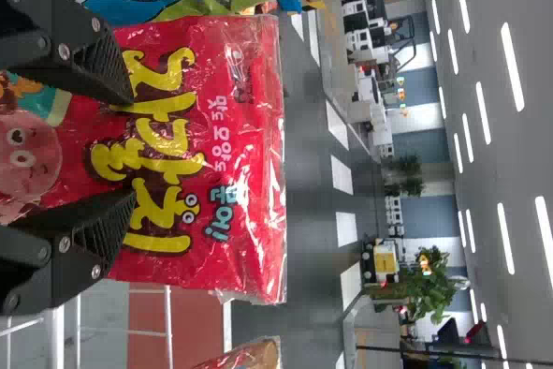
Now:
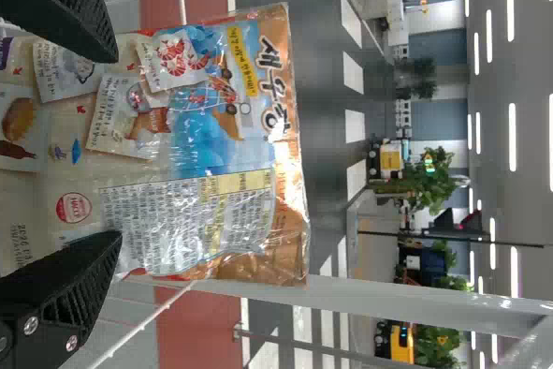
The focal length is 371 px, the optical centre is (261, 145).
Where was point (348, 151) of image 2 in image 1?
[341, 255]
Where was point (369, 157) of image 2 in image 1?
[362, 260]
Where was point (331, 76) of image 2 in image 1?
[320, 179]
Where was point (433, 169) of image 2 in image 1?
[430, 271]
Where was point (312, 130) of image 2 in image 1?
[304, 234]
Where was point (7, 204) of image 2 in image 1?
out of view
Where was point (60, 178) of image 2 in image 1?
out of view
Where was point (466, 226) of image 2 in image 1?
[473, 340]
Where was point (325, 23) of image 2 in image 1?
[312, 129]
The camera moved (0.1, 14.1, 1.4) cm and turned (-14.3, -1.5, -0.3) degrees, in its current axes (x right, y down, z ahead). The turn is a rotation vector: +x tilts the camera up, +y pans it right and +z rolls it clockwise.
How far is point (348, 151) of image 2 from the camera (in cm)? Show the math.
Match in image 1: (341, 255)
Lens distortion: small
Without the rotation = (341, 255) rotated by (14.3, 1.5, 0.3) degrees = (347, 160)
Parallax in y = 160 − 151 = 9 px, too small to triangulate
Estimated depth ≈ 579.5 cm
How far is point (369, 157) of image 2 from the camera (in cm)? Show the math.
Match in image 1: (362, 260)
Lens distortion: small
Without the rotation = (362, 260) rotated by (14.3, 1.5, 0.3) degrees = (368, 165)
Parallax in y = 165 − 157 = 8 px, too small to triangulate
Estimated depth ≈ 713.8 cm
